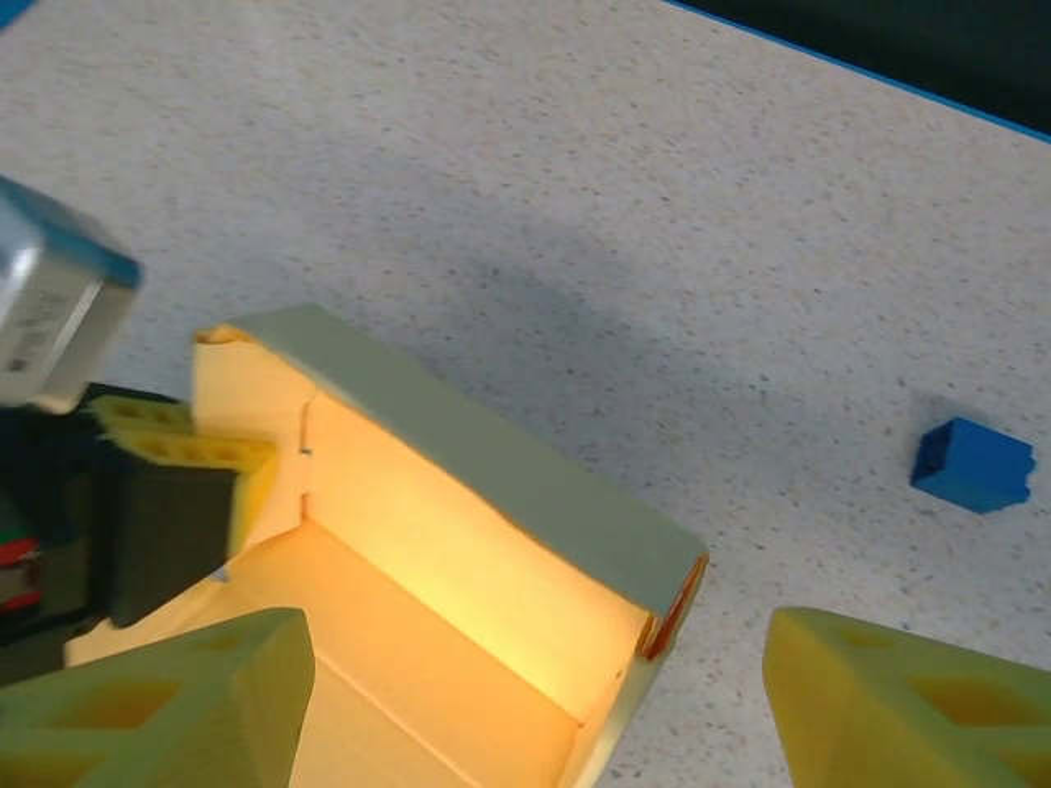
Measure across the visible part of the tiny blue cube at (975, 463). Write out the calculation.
True size ~ 4.3 cm
Endpoints: (958, 506), (990, 429)
Size in pixels = sqrt((990 - 958)**2 + (506 - 429)**2) = 83 px
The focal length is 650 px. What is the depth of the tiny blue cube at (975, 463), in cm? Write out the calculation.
Distance = focal length * true size / size in pixels = 650 * 4.3 / 83 = 33.7 cm
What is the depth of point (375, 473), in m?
0.234
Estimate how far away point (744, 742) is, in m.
0.298
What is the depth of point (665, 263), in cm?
39.5
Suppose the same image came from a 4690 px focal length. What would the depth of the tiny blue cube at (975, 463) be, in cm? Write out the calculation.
Distance = focal length * true size / size in pixels = 4690 * 4.3 / 83 = 243.0 cm
